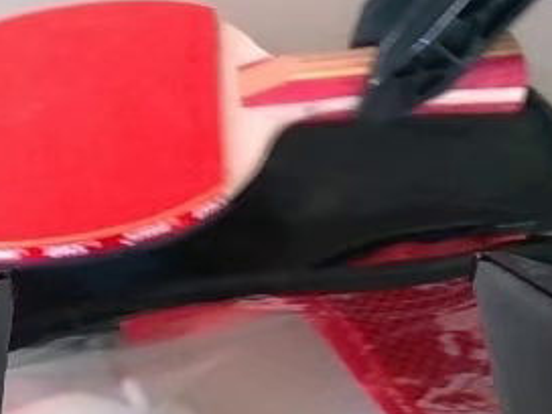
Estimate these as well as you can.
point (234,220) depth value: 31cm.
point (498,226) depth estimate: 31cm.
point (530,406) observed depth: 11cm.
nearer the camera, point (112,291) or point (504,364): Point (504,364).
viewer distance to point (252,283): 28cm.
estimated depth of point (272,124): 32cm.
